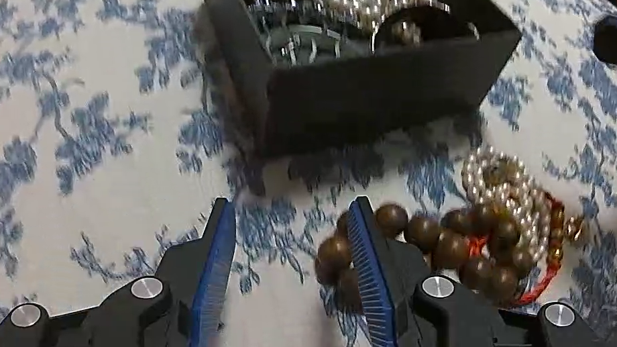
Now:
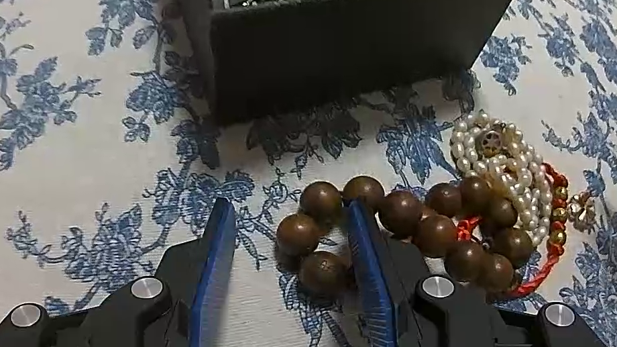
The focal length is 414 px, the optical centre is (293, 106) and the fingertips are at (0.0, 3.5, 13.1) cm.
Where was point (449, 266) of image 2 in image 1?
[462, 277]
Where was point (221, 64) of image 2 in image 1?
[272, 107]
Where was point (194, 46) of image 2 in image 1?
[237, 88]
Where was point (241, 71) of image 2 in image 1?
[289, 114]
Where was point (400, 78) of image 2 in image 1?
[417, 118]
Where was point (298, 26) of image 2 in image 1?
[338, 77]
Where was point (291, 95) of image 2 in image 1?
[326, 133]
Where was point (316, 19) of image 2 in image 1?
[353, 71]
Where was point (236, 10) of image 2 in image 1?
[283, 60]
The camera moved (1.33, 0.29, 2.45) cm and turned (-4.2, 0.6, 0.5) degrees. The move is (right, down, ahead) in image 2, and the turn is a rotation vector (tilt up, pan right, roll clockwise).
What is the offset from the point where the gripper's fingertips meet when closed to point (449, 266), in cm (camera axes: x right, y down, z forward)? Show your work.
Same point in image 1: (462, 277)
Lens distortion: too large to triangulate
Depth ≈ 11.7 cm
Right of the camera ≈ 4.9 cm
Down from the camera ≈ 5.0 cm
Offset = (right, down, depth) - fingertips = (4.9, 5.0, 11.7) - (0.0, 3.5, 13.1) = (4.9, 1.5, -1.4) cm
Between the fingers? maybe
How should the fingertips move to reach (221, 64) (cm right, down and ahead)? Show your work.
Same point in image 1: (272, 107)
Lens distortion: small
Corrected for the turn = (272, 107) rotated by (4.2, -0.6, -0.5) degrees = (267, 77)
Parallax in x = 267 - 221 = 46 px
Pixels from centre = 267 - 293 = -26 px
Depth = (focal length · move right - pixels from centre · move ahead) / parallax = (414 · 1.33 - (-26) · 2.45) / 46 = (550.62 - (-63.7)) / 46 = 614.32 / 46 = 13.4 cm
Right of the camera = (x - centre x) · depth / focal length = (221 - 293) · 13.4 / 414 = -2.3 cm
Down from the camera = (y - centre y) · depth / focal length = (64 - 106) · 13.4 / 414 = -1.4 cm
Offset = (right, down, depth) - fingertips = (-2.3, -1.4, 13.4) - (0.0, 3.5, 13.1) = (-2.3, -4.9, 0.3) cm
Between the fingers? no
